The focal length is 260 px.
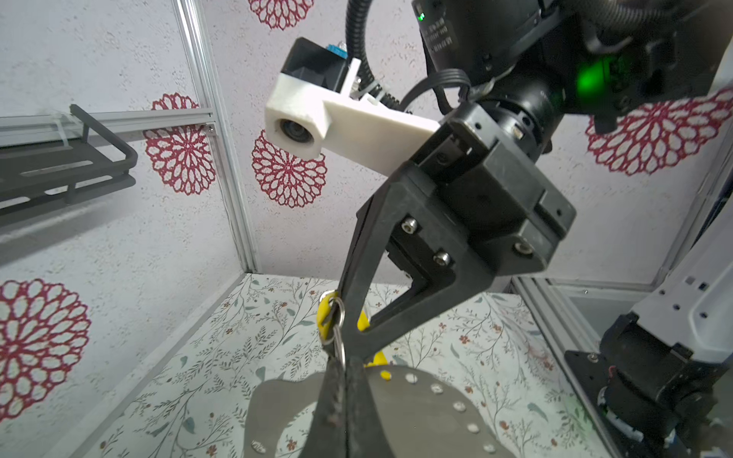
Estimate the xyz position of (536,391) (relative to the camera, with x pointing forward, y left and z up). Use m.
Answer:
(0.401, -0.301, -0.240)

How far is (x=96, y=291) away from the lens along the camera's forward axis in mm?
432

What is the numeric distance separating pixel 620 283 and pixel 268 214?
34.89 inches

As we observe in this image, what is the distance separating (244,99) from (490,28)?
2.050ft

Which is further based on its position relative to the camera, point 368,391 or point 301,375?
point 301,375

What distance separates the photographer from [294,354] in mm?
495

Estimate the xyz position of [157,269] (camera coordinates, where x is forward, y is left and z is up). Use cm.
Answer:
(53.8, 39.0, -8.3)

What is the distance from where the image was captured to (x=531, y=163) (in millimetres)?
105

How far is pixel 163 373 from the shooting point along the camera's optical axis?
0.482 meters

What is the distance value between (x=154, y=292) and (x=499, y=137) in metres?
0.647

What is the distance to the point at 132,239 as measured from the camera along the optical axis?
48.8 cm

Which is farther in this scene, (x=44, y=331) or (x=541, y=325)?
(x=541, y=325)

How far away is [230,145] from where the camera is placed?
2.238ft

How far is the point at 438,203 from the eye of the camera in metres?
0.123

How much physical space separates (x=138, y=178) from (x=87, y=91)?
5.71 inches

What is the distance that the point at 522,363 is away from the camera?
44.1 centimetres

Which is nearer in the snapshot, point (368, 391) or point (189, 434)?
point (368, 391)

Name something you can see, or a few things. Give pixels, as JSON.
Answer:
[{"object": "small silver split ring", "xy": [337, 329]}]
